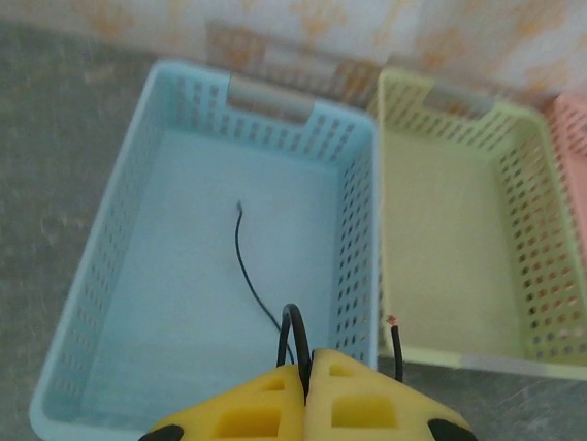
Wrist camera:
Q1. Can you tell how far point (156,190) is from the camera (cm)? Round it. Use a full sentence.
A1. Measured from the camera, point (156,190) is 38 centimeters away.

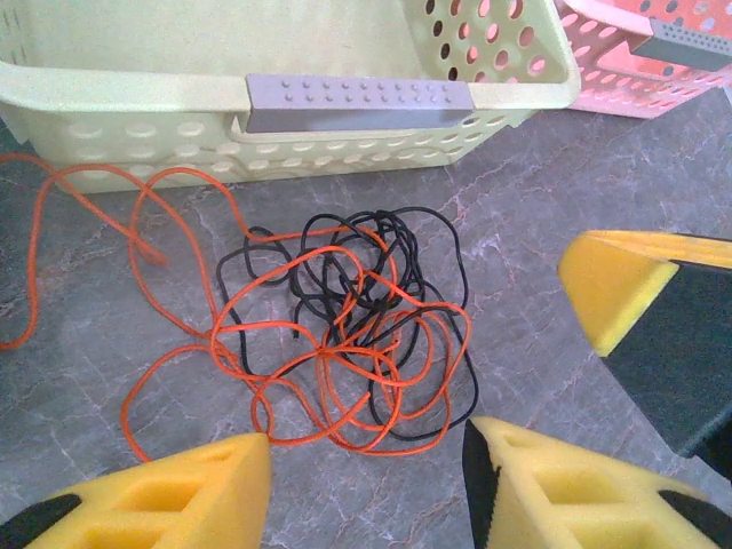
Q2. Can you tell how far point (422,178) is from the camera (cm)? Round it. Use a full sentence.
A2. Measured from the camera, point (422,178) is 25 centimeters away.

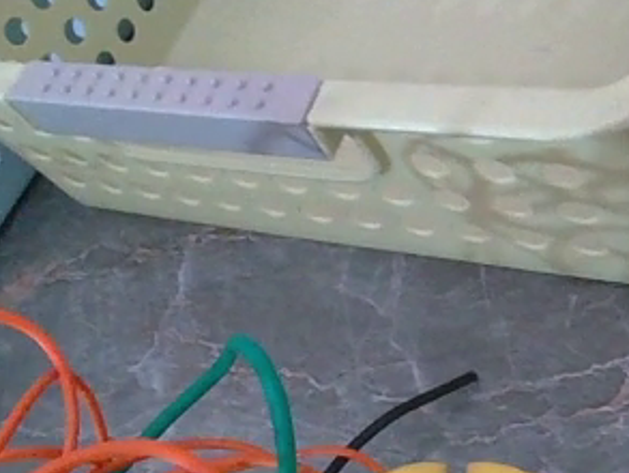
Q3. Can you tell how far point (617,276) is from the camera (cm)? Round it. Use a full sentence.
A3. Measured from the camera, point (617,276) is 19 centimeters away.

